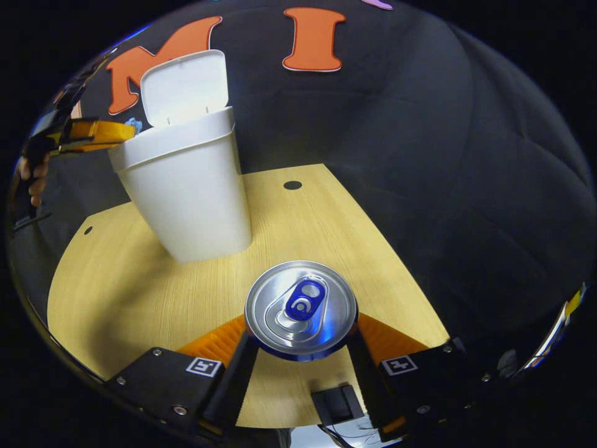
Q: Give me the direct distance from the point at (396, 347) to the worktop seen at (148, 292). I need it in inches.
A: About 13.2 inches.
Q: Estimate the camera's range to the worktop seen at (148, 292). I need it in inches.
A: The camera is 9.2 inches from the worktop seen at (148, 292).
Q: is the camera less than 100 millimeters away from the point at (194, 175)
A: no
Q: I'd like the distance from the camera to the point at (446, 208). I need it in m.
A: Roughly 0.409 meters from the viewpoint.
